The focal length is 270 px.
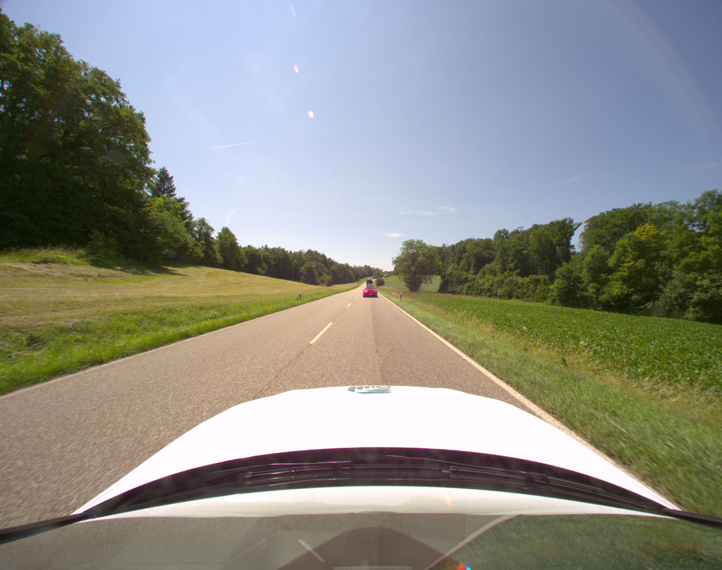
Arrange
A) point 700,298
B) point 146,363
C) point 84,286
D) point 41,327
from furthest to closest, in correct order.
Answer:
1. point 700,298
2. point 84,286
3. point 41,327
4. point 146,363

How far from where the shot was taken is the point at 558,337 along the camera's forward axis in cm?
1499

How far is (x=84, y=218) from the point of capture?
3175 cm

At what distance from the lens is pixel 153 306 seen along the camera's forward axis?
10710mm

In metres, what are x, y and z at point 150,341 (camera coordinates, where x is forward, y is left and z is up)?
(6.98, 5.57, -1.47)

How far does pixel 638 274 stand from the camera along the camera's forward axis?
1761 inches

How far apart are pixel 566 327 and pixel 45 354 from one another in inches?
1028

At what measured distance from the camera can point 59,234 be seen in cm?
3158

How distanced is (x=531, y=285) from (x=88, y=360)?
81183 millimetres

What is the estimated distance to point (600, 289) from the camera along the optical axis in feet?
168

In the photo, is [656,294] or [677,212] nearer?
[677,212]

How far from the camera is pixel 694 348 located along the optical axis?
1531 centimetres

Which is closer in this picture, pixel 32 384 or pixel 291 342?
pixel 32 384

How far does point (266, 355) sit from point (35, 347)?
5.15 meters

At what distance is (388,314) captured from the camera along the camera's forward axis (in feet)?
47.1

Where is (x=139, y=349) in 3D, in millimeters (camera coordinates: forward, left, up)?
(6258, 5247, -1524)

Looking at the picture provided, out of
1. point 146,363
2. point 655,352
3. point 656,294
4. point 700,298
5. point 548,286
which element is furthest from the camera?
point 548,286

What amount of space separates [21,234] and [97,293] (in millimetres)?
25767

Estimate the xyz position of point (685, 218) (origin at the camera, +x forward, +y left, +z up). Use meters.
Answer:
(39.26, -46.43, 9.37)

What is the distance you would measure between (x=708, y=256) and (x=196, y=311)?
58.5 m

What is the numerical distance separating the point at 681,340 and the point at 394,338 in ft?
71.3

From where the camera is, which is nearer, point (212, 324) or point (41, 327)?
point (41, 327)

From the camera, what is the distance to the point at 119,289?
48.1 ft
